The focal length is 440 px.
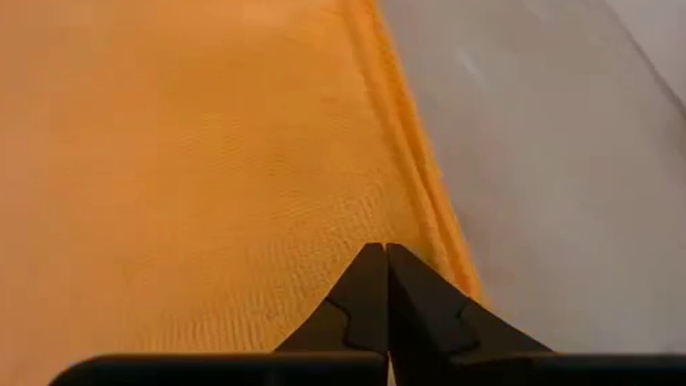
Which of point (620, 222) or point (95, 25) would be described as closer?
point (620, 222)

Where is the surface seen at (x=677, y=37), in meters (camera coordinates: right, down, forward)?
(0.109, -0.051, 0.138)

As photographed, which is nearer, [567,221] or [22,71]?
[567,221]

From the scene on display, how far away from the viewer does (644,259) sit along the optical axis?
0.123 metres

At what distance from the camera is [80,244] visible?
13.9 centimetres

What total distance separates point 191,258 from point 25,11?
11.7 centimetres

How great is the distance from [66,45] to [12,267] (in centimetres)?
7.9

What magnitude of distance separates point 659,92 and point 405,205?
0.089 metres

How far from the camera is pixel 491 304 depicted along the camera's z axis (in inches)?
4.88

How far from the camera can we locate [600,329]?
0.120m

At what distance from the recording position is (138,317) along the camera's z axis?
5.14 inches

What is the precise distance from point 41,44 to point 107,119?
0.142ft

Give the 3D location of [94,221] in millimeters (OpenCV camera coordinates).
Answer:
(-79, 9, 140)

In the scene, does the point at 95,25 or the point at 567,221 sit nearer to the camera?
the point at 567,221

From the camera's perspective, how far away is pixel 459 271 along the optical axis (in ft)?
0.406

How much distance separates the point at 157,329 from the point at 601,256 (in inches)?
5.13

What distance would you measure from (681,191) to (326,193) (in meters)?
0.105

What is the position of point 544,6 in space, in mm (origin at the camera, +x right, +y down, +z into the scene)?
(69, -64, 146)

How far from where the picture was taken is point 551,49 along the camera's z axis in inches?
5.58

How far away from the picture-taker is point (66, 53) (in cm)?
15.6

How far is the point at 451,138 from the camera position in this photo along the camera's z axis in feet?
0.450
